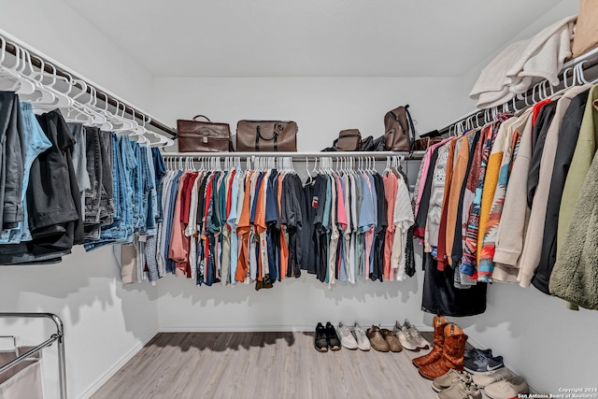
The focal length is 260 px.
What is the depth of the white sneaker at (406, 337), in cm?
226.4
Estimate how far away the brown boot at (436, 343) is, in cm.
201.2
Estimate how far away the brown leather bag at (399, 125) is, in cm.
215.2
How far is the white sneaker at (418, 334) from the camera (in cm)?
227.5
